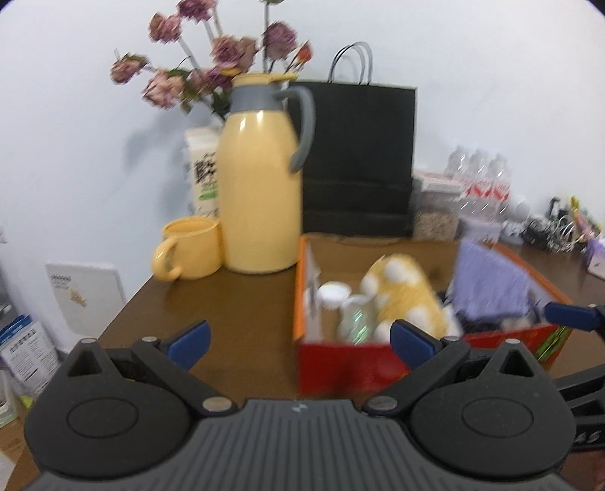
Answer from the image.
Q: Give me the direct distance from the yellow mug @ column 189, row 249 to the orange-red cardboard box @ column 332, row 362.
A: 295 millimeters
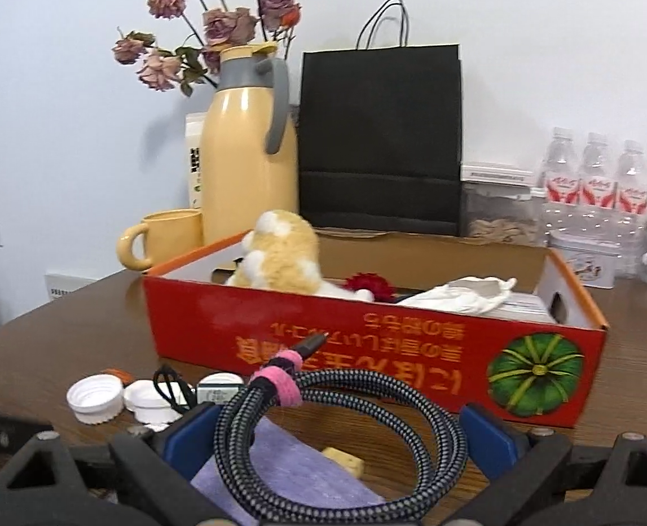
Q: Give me the direct distance from the purple cloth @ column 285, row 472 to the spot at column 74, row 28.
A: 1300 millimeters
